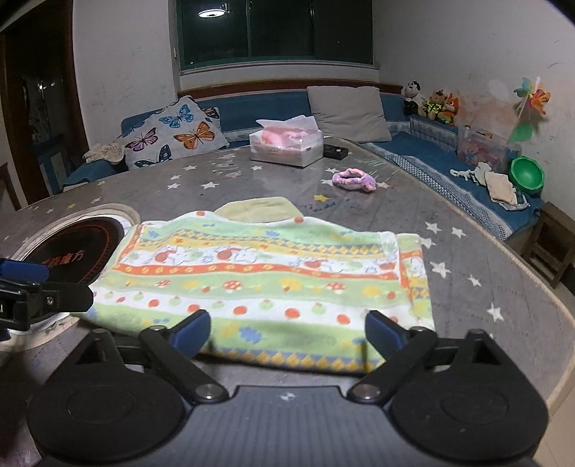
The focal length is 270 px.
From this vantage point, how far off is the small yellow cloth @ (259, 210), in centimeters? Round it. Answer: ~31 centimeters
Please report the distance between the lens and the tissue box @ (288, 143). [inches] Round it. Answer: ~18 inches
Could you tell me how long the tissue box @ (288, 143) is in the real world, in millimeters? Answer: ~144 millimeters
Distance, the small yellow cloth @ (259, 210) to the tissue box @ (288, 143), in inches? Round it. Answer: ~8 inches
